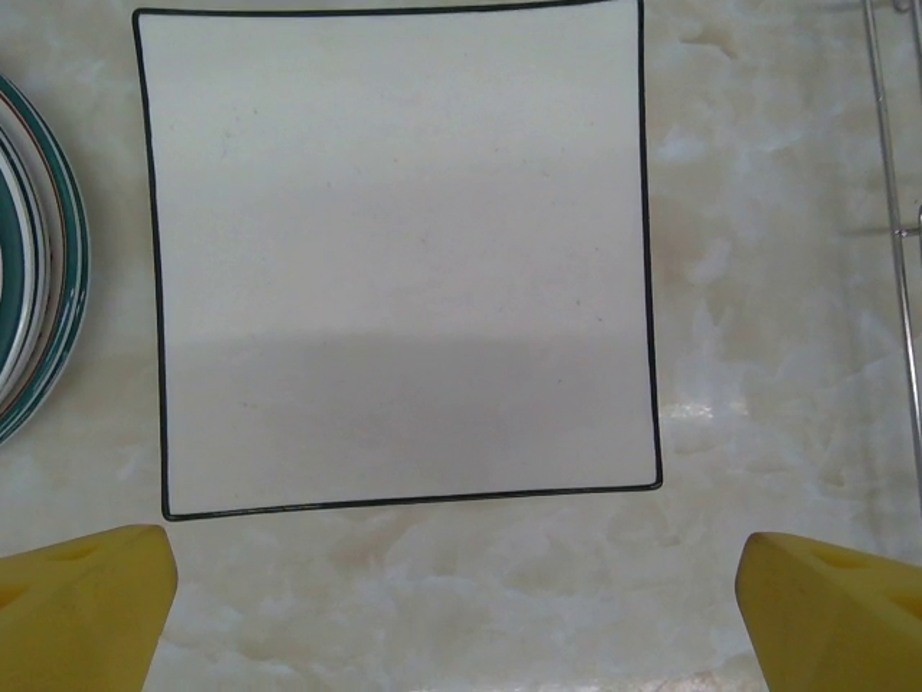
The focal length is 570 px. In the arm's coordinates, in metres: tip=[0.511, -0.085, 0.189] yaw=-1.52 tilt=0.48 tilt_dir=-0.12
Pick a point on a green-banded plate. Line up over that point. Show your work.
Green-banded plate: at (26, 289)
Going straight down, the gripper lands at: (422, 433)
Gap right in the picture ~ -0.153 m
Gap up in the picture ~ 0.060 m
Picture right, in the arm's axes = (cos(yaw), sin(yaw)) = (cos(-1.52), sin(-1.52)) = (0.051, -0.999)
Picture up, in the arm's axes = (-sin(yaw), cos(yaw)) = (0.999, 0.051)
Move = gap right * picture right + gap up * picture up = -0.153 * (0.051, -0.999) + 0.060 * (0.999, 0.051) = (0.052, 0.156) m
New position = tip + move = (0.511, -0.085) + (0.052, 0.156) = (0.563, 0.071) m
Distance to move = sqrt(0.052**2 + 0.156**2) = 0.164 m
Lined up before the move (within 0.02 m)? 0.164 >= 0.02, so no
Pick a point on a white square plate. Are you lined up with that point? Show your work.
White square plate: at (404, 260)
Going straight down, the gripper lands at: (422, 433)
Gap right in the picture ~ -0.009 m
Gap up in the picture ~ 0.080 m
Picture right, in the arm's axes = (cos(yaw), sin(yaw)) = (cos(-1.52), sin(-1.52)) = (0.051, -0.999)
Picture up, in the arm's axes = (-sin(yaw), cos(yaw)) = (0.999, 0.051)
Move = gap right * picture right + gap up * picture up = -0.009 * (0.051, -0.999) + 0.080 * (0.999, 0.051) = (0.079, 0.013) m
New position = tip + move = (0.511, -0.085) + (0.079, 0.013) = (0.590, -0.072) m
Distance to move = sqrt(0.079**2 + 0.013**2) = 0.080 m
Lined up (within 0.02 m)? 0.080 >= 0.02, so no
